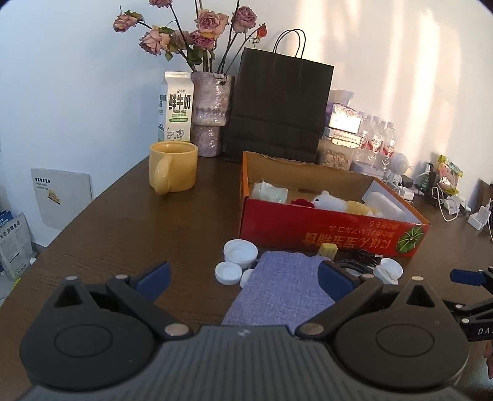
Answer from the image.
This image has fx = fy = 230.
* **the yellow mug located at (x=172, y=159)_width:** 4 in
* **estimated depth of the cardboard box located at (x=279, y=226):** 12 in
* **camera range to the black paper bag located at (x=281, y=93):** 22 in
